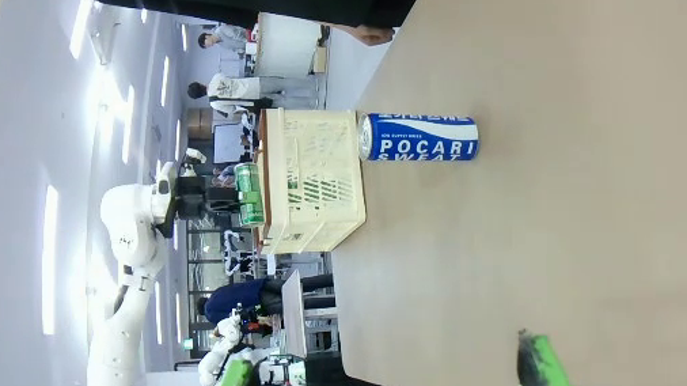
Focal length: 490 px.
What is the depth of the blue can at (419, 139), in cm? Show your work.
Physical size ≈ 4.8 cm
Endpoints: (419, 116), (419, 161)
Size in the image = 161 - 116 = 45 px
Depth = focal length × physical size / size in the image = 490 × 4.8 / 45 = 52.3 cm
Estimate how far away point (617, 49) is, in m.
0.36
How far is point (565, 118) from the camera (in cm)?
42.5
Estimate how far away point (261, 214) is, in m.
0.95
